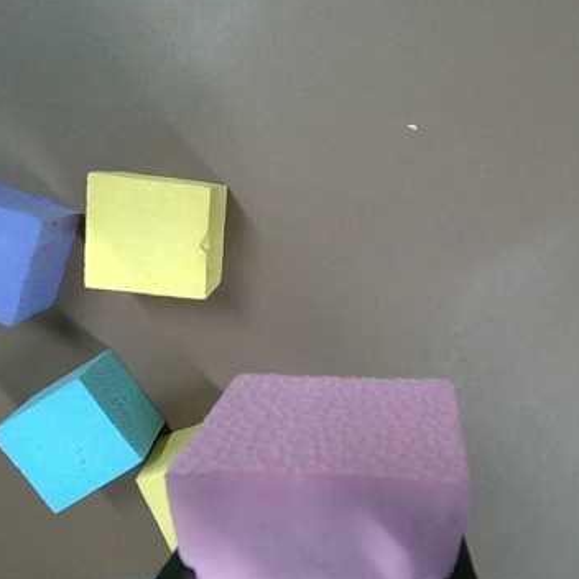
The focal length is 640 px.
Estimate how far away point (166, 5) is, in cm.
35.3
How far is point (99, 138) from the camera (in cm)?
36.7
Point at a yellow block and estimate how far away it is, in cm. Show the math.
Location: (155, 227)
Opposite edges: (148, 294), (159, 178)
Size in pixels = √((159 − 148)² + (294 − 178)²) = 117 px
Actual size ≈ 6.0 cm
Distance = focal length × actual size / size in pixels = 640 × 6.0 / 117 = 32.8 cm
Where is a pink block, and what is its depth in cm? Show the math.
Location: (319, 490)
Opposite edges: (180, 546), (458, 546)
Size in pixels = 458 − 180 = 278 px
Actual size ≈ 5.4 cm
Distance = focal length × actual size / size in pixels = 640 × 5.4 / 278 = 12.4 cm
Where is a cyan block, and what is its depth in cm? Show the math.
Location: (89, 428)
Opposite edges: (25, 475), (141, 389)
Size in pixels = √((141 − 25)² + (475 − 389)²) = 144 px
Actual size ≈ 7.9 cm
Distance = focal length × actual size / size in pixels = 640 × 7.9 / 144 = 35.1 cm
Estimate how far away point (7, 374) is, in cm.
39.6
